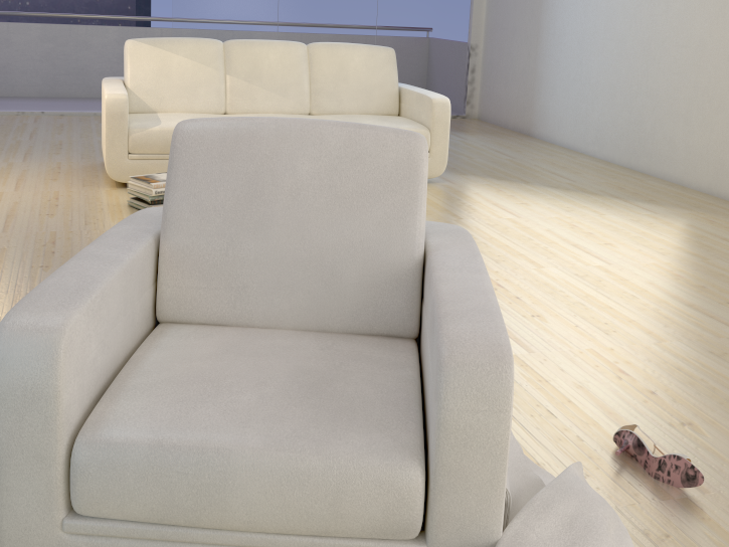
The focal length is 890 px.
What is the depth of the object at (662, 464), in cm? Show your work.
Edge pixels: (616, 431), (700, 485)
True size ≈ 25.5 cm
Apparent size = √((700 - 616)² + (485 - 431)²) = 100 px
Distance from the camera = focal length · true size / apparent size = 890 · 25.5 / 100 = 226.9 cm
